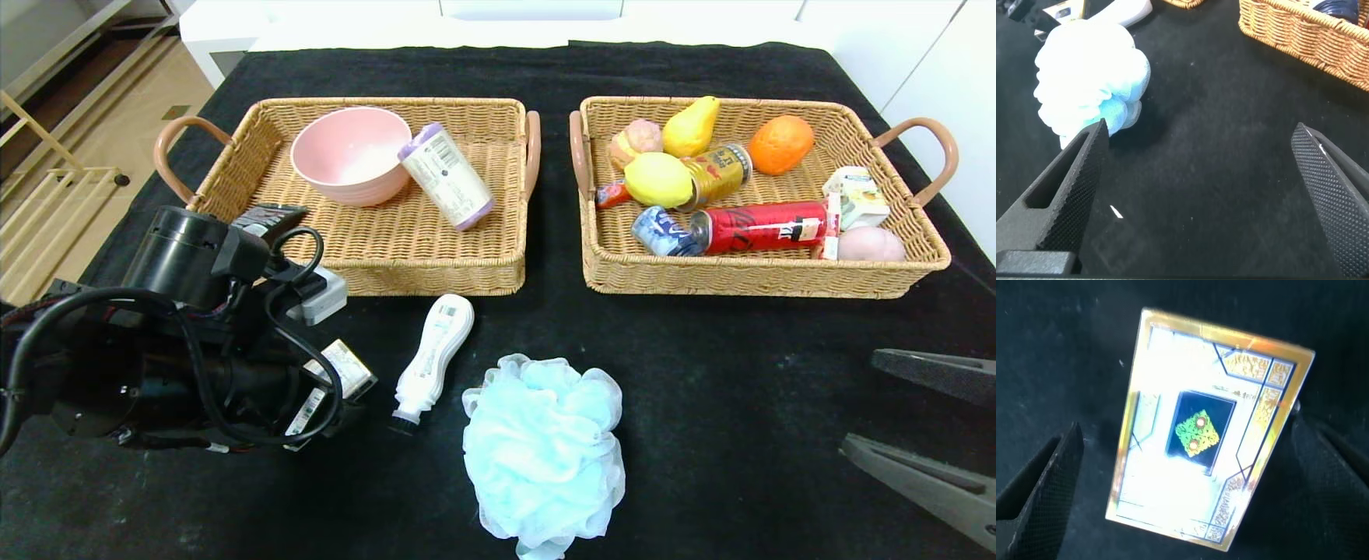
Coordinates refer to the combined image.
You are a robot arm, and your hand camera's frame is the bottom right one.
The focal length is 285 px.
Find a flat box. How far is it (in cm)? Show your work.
Location: (1207, 430)
Endpoints: (1124, 413), (1271, 451)
Size in pixels = sqrt((1271 - 1124)^2 + (451 - 413)^2) = 152 px
Physical size: about 5.9 cm
Depth = focal length * physical size / size in pixels = 285 * 5.9 / 152 = 11.1 cm
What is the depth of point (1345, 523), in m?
0.088
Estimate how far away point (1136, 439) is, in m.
0.116
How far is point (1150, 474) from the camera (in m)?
0.122
